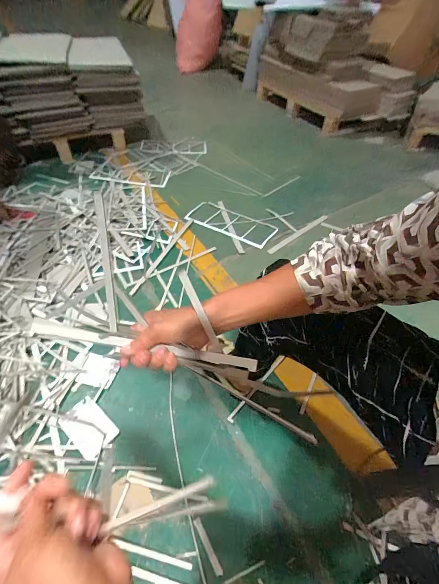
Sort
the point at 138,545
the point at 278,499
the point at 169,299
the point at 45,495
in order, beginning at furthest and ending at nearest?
the point at 169,299
the point at 278,499
the point at 138,545
the point at 45,495

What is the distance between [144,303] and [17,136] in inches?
45.73

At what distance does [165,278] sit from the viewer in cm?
109.5

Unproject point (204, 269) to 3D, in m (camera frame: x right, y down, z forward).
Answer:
(-0.058, -0.087, 1.133)

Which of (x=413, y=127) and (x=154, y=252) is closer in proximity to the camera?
(x=154, y=252)

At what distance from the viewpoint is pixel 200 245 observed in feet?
4.054

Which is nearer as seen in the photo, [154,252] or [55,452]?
[55,452]

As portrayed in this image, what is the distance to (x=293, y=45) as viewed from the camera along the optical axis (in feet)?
6.010

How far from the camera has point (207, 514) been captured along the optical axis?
650 millimetres

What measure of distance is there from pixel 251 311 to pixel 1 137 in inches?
66.62

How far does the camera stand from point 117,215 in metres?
1.309

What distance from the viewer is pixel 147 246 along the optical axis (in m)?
1.213

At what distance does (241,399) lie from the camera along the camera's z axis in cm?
79.2

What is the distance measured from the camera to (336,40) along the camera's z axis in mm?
1806

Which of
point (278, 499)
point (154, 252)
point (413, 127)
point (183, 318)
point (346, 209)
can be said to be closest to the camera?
point (183, 318)

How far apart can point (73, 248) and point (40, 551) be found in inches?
43.59

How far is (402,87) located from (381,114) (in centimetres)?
19.4

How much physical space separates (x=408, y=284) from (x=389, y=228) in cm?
6.3

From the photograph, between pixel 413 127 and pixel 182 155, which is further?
pixel 413 127

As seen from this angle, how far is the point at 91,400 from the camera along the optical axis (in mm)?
795

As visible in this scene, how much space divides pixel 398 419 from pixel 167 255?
96.6 centimetres

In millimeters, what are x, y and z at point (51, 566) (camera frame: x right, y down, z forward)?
(-111, 181, 195)

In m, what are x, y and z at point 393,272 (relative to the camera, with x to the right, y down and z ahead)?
(0.188, -0.022, 0.320)
